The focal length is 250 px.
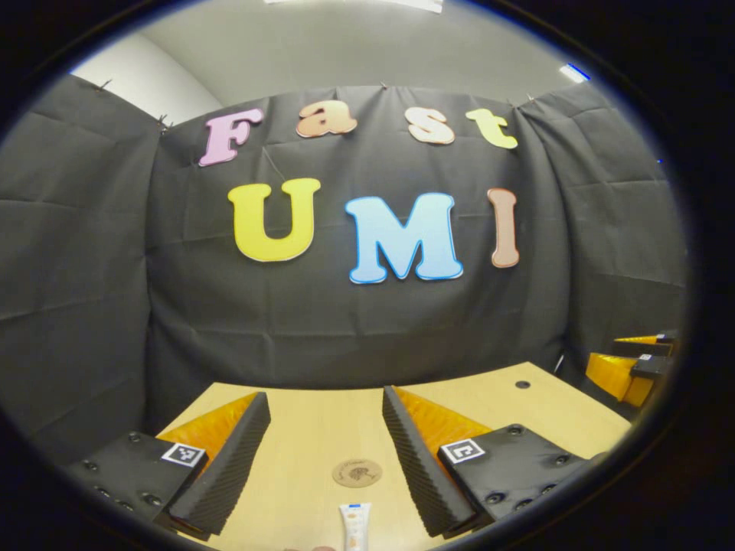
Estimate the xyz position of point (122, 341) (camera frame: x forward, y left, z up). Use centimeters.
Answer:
(50.8, 88.0, -28.6)

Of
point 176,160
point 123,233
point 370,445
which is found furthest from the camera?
point 176,160

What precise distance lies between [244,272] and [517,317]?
112.9 cm

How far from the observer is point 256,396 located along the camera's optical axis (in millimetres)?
123

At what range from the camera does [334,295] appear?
2.821ft

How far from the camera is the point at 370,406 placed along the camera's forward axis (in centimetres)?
59.3

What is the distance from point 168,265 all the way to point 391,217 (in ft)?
3.121

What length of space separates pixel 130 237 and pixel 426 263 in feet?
4.005

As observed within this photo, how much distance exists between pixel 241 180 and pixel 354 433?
1086 mm

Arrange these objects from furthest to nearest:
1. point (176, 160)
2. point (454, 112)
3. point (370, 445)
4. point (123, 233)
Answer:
point (454, 112) > point (176, 160) > point (123, 233) > point (370, 445)

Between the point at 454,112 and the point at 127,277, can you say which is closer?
the point at 127,277

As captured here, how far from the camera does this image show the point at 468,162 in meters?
0.913

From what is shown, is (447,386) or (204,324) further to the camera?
(204,324)

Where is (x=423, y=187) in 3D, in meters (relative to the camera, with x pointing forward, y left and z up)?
(0.905, -0.236, 0.399)

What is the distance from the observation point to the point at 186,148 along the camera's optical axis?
79.2 cm

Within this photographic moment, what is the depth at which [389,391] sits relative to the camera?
0.454ft

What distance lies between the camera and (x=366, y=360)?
0.847 metres

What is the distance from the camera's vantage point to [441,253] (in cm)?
86.9

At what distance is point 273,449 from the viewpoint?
1.218 feet

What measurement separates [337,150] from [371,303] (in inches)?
28.90

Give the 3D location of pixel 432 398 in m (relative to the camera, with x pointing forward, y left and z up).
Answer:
(0.614, -0.209, -0.403)

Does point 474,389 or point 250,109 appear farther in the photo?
point 250,109

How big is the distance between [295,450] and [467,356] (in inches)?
28.97
